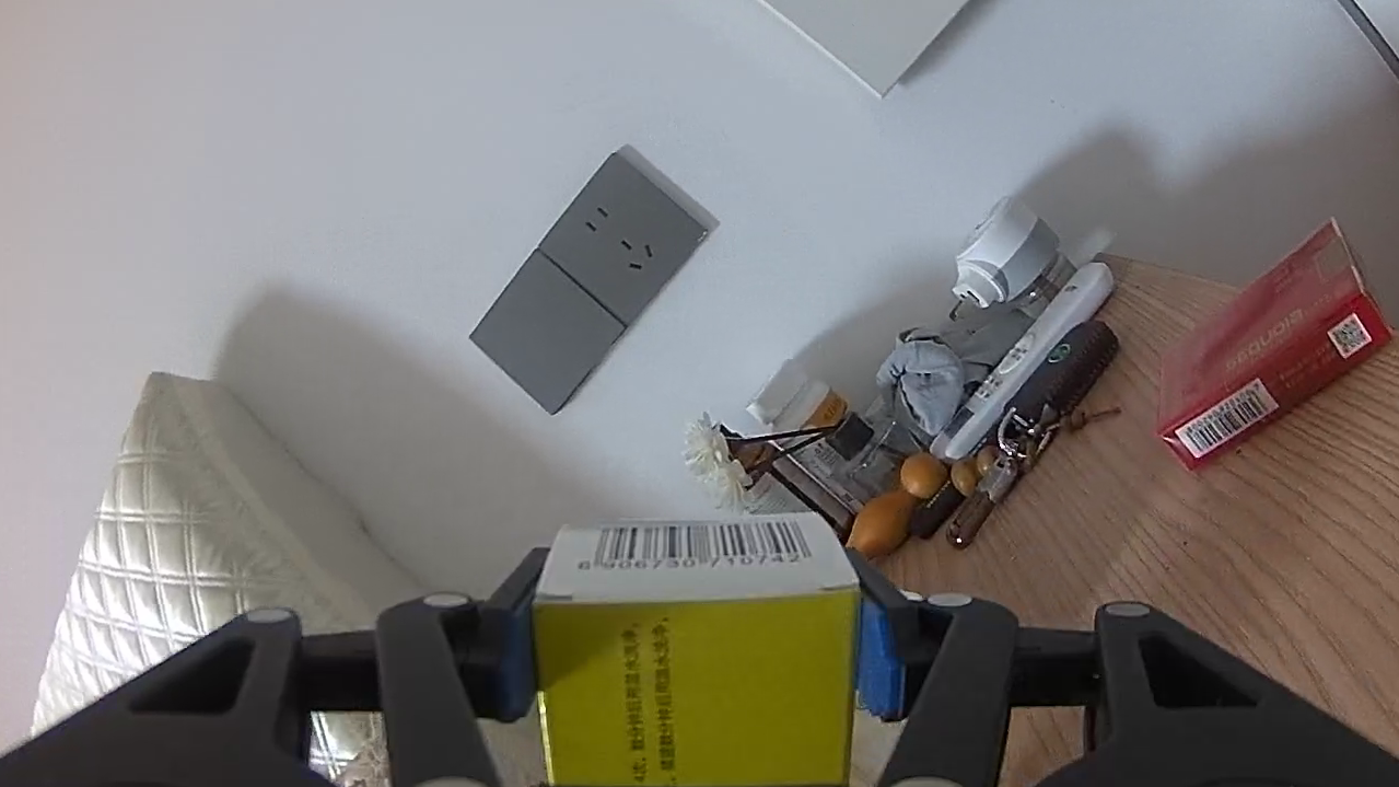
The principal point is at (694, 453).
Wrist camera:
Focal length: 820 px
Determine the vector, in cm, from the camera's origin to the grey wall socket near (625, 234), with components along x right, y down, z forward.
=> (-4.6, -9.3, 55.6)
